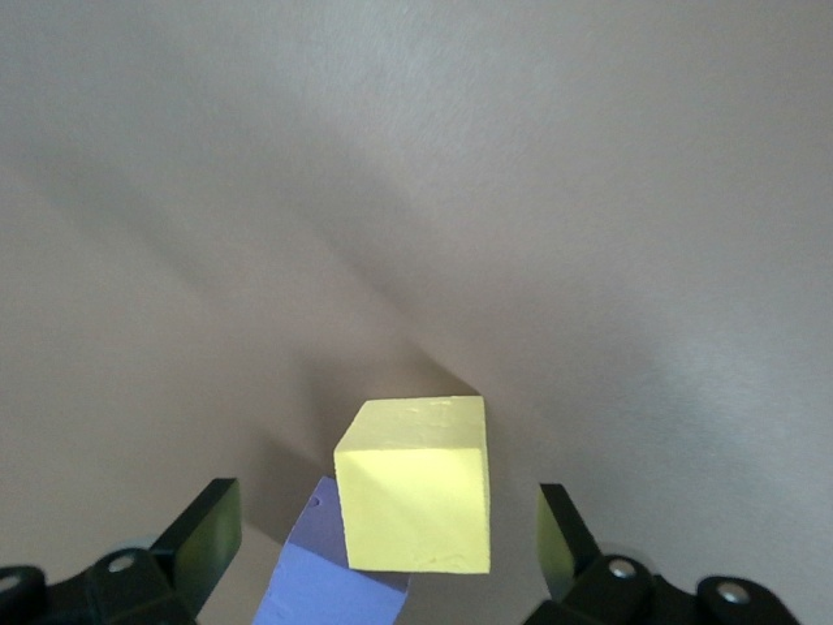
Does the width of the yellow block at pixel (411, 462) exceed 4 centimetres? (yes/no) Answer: Yes.
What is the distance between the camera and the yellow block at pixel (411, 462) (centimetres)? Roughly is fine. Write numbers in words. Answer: Twenty-one centimetres.
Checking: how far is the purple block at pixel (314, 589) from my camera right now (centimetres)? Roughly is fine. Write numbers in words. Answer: Twenty-three centimetres.
